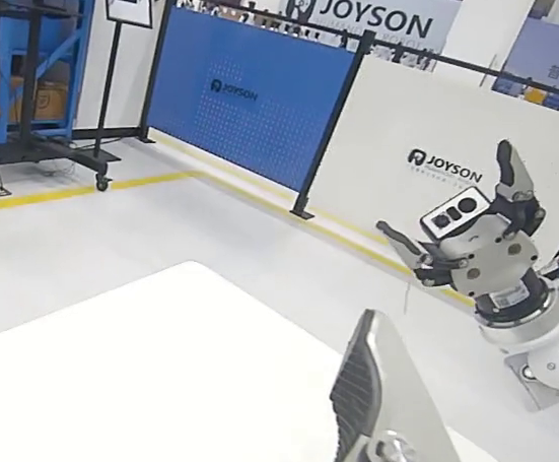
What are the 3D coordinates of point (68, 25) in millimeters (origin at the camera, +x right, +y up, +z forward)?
(-1289, 1312, 2955)

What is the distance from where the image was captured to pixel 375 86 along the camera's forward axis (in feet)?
10.454

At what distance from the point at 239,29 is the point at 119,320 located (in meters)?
3.124

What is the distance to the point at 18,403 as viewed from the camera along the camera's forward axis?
1.534 feet

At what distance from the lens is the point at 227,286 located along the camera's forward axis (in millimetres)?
892

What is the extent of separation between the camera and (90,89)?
3.329 metres

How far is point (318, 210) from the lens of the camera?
3499 millimetres

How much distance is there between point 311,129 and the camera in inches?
133.94

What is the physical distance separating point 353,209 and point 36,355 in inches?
117.20

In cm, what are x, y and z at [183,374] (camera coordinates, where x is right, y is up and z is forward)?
(-12.2, -19.0, 63.3)

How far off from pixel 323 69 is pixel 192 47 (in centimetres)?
97.0

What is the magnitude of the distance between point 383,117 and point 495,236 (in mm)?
2784

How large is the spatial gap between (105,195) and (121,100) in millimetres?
1230

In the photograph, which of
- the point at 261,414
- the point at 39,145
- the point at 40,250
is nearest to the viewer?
the point at 261,414

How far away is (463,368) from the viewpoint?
2441mm

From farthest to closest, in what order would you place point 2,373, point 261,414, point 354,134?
point 354,134, point 261,414, point 2,373

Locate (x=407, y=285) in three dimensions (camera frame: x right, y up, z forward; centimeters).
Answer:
(70.3, -31.9, 305.4)

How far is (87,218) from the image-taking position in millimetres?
2371

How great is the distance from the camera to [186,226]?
2706 mm

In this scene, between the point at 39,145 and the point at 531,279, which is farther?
the point at 39,145

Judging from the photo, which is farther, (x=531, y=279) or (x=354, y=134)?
(x=354, y=134)

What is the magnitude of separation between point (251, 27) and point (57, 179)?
64.24 inches
